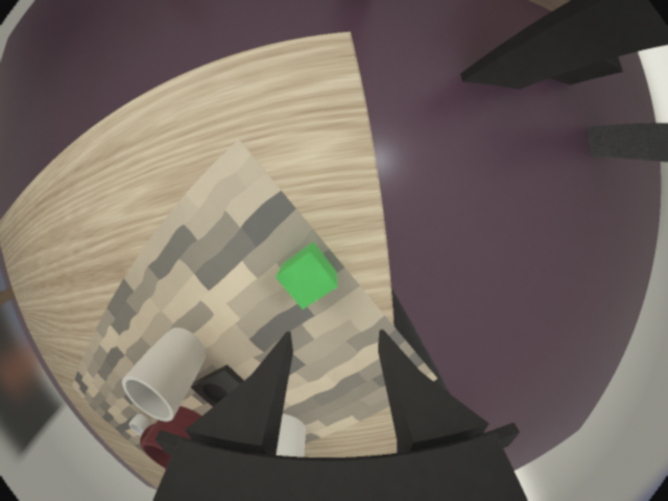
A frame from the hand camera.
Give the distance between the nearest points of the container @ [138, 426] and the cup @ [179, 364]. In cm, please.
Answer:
22 centimetres
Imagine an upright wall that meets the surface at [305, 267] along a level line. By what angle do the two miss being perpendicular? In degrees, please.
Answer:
0 deg
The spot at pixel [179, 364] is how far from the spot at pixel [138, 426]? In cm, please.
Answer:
28 centimetres
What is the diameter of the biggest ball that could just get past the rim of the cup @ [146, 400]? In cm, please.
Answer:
5 centimetres
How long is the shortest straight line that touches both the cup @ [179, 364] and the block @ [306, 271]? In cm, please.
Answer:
13 centimetres
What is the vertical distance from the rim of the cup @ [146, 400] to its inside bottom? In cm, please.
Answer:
9 centimetres
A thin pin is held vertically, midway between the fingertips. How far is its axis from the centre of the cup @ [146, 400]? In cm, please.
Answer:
19 centimetres
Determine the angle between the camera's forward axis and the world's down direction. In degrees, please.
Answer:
15 deg
